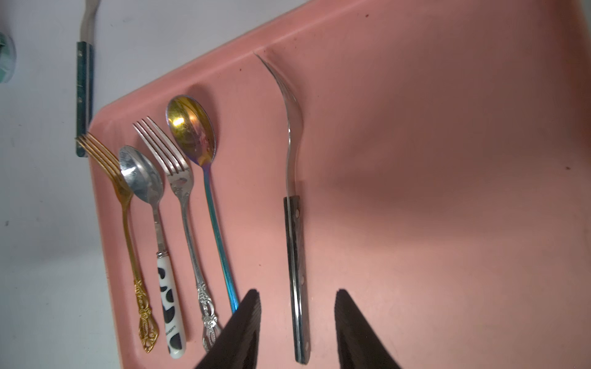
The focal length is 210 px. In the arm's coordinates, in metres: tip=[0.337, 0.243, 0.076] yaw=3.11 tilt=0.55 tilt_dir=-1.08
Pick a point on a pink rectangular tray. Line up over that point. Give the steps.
Pink rectangular tray: pixel (442, 91)
Spot straight below the gripper: (322, 255)
Offset right in the image ≈ 0.078 m
Offset up in the image ≈ 0.107 m
Image right, in the arm's axes = (cos(yaw), sin(yaw)) = (cos(3.11), sin(3.11)) = (-1.000, 0.032)
Image up, in the arm's axes = (-sin(yaw), cos(yaw)) = (-0.032, -1.000)
Move = offset right · image right + offset up · image up = 0.078 · (-1.000, 0.032) + 0.107 · (-0.032, -1.000) = (-0.081, -0.105) m
Goal = tip + move = (0.337, 0.243) + (-0.081, -0.105) = (0.256, 0.138) m
Distance to move = √((-0.081)² + (-0.105)²) = 0.133 m
Lined up before moving (within 0.02 m)? 0.133 ≥ 0.02, so no
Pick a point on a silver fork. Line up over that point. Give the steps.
Silver fork: pixel (169, 156)
Spot straight below the gripper: (322, 255)
Offset right in the image ≈ -0.140 m
Offset up in the image ≈ 0.073 m
Image right, in the arm's axes = (cos(yaw), sin(yaw)) = (cos(3.11), sin(3.11)) = (-1.000, 0.032)
Image up, in the arm's axes = (-sin(yaw), cos(yaw)) = (-0.032, -1.000)
Move = offset right · image right + offset up · image up = -0.140 · (-1.000, 0.032) + 0.073 · (-0.032, -1.000) = (0.138, -0.077) m
Goal = tip + move = (0.337, 0.243) + (0.138, -0.077) = (0.475, 0.166) m
Distance to move = √(0.138² + (-0.077)²) = 0.158 m
Lined up before moving (within 0.02 m)? 0.158 ≥ 0.02, so no
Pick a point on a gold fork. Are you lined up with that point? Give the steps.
Gold fork: pixel (99, 152)
Spot straight below the gripper: (322, 255)
Offset right in the image ≈ -0.216 m
Offset up in the image ≈ 0.077 m
Image right, in the arm's axes = (cos(yaw), sin(yaw)) = (cos(3.11), sin(3.11)) = (-1.000, 0.032)
Image up, in the arm's axes = (-sin(yaw), cos(yaw)) = (-0.032, -1.000)
Move = offset right · image right + offset up · image up = -0.216 · (-1.000, 0.032) + 0.077 · (-0.032, -1.000) = (0.214, -0.084) m
Goal = tip + move = (0.337, 0.243) + (0.214, -0.084) = (0.551, 0.159) m
Distance to move = √(0.214² + (-0.084)²) = 0.230 m
Lined up (within 0.02 m)? 0.230 ≥ 0.02, so no
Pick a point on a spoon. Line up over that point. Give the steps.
Spoon: pixel (142, 178)
Spot straight below the gripper: (322, 255)
Offset right in the image ≈ -0.169 m
Offset up in the image ≈ 0.054 m
Image right, in the arm's axes = (cos(yaw), sin(yaw)) = (cos(3.11), sin(3.11)) = (-1.000, 0.032)
Image up, in the arm's axes = (-sin(yaw), cos(yaw)) = (-0.032, -1.000)
Move = offset right · image right + offset up · image up = -0.169 · (-1.000, 0.032) + 0.054 · (-0.032, -1.000) = (0.167, -0.059) m
Goal = tip + move = (0.337, 0.243) + (0.167, -0.059) = (0.504, 0.184) m
Distance to move = √(0.167² + (-0.059)²) = 0.177 m
Lined up before moving (within 0.02 m)? 0.177 ≥ 0.02, so no
